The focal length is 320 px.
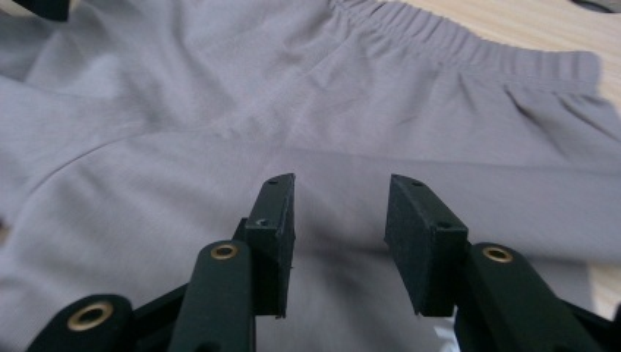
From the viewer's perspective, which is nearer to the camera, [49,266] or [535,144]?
[49,266]

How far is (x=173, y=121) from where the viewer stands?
185 mm

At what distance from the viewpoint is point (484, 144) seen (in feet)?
0.55

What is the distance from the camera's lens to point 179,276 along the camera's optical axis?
0.427ft

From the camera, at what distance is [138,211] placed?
153 millimetres

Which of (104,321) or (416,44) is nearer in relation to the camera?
(104,321)

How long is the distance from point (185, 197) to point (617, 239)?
18.1 cm

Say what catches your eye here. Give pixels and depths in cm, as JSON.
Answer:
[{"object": "cloth", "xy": [220, 110], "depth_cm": 18.7}]

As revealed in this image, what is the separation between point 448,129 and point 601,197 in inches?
2.78

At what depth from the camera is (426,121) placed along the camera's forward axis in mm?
176

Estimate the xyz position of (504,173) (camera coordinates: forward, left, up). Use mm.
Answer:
(154, -95, 1)

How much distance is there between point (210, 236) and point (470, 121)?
14.8 cm

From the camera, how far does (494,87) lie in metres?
0.18

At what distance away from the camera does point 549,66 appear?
0.625 ft

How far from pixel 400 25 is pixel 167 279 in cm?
21.0

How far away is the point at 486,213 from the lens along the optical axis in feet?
0.46

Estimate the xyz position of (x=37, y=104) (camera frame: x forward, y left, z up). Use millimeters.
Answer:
(191, 165, 43)

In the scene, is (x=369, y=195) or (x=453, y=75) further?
(x=453, y=75)
